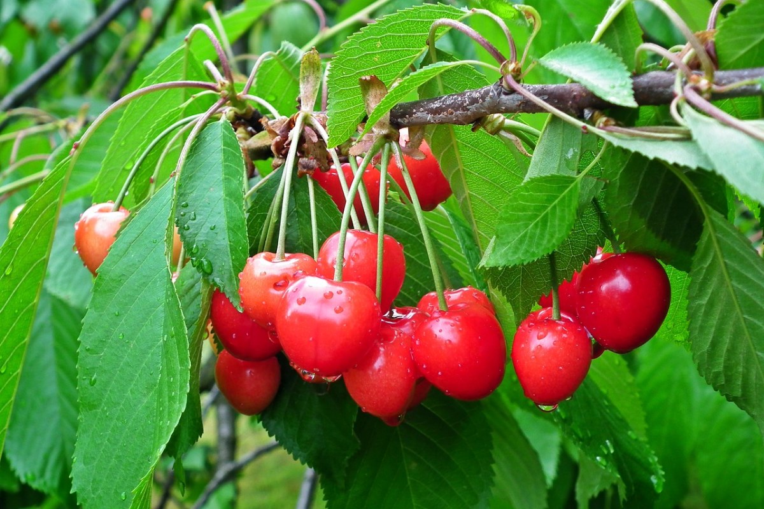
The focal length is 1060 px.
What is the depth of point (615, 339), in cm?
23.1
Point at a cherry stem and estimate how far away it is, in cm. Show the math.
Pixel: (421, 228)
Edge pixels: (397, 144), (446, 310)
Apparent size = sqrt((446 - 397)^2 + (310 - 144)^2) = 173 px
Physical size ≈ 4.1 cm
Distance from the camera = focal length * physical size / apparent size = 1060 * 4.1 / 173 = 25.1 cm
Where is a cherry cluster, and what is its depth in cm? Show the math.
Pixel: (587, 318)
Edge pixels: (520, 382), (659, 263)
Apparent size = sqrt((659 - 520)^2 + (382 - 263)^2) = 183 px
Physical size ≈ 4.0 cm
Distance from the camera = focal length * physical size / apparent size = 1060 * 4.0 / 183 = 23.2 cm
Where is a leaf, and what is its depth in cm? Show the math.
Pixel: (214, 207)
Edge pixels: (210, 125), (234, 305)
Apparent size = sqrt((234 - 210)^2 + (305 - 125)^2) = 182 px
Physical size ≈ 4.3 cm
Distance from the camera = focal length * physical size / apparent size = 1060 * 4.3 / 182 = 25.0 cm
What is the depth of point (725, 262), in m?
0.223
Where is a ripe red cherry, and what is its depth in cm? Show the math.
Pixel: (388, 371)
Edge pixels: (373, 413), (409, 308)
Apparent size = sqrt((409 - 373)^2 + (413 - 308)^2) = 111 px
Physical size ≈ 2.5 cm
Distance from the camera = focal length * physical size / apparent size = 1060 * 2.5 / 111 = 23.9 cm
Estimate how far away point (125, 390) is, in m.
0.244
